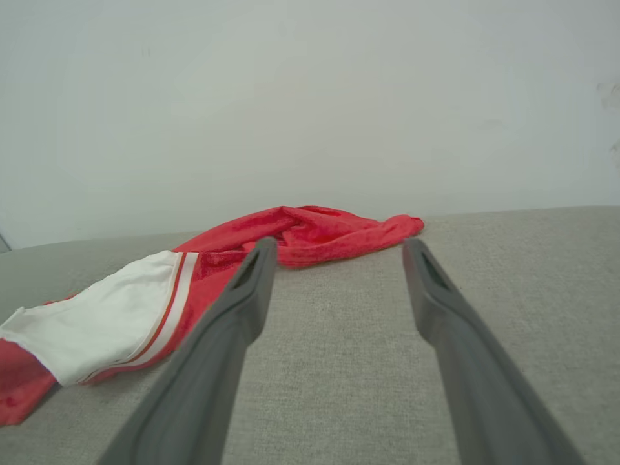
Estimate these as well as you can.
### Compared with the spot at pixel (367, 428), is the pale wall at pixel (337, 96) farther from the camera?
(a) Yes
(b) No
a

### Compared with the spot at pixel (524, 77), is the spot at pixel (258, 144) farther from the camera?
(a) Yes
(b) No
a

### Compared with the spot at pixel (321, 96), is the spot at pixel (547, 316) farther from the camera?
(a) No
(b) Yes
a

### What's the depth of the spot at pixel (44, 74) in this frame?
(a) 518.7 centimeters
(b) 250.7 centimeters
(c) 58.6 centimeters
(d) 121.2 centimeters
c

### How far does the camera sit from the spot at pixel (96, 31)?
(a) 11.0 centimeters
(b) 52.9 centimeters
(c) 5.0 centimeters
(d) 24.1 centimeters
b

